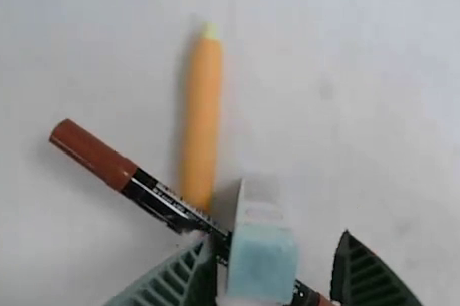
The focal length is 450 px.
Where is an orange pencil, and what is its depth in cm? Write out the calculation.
Location: (201, 118)
Endpoints: (186, 116), (218, 118)
Size in the image = √((218 − 186)² + (118 − 116)²) = 32 px
Actual size ≈ 1.1 cm
Distance = focal length × actual size / size in the image = 450 × 1.1 / 32 = 15.5 cm
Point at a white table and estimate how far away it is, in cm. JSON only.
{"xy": [425, 47], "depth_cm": 15.3}
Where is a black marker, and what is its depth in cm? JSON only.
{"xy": [129, 173], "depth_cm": 15.0}
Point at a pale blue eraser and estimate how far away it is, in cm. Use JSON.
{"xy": [259, 252], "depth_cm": 11.6}
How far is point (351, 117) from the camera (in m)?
0.158
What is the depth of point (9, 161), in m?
0.164
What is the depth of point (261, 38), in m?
0.153
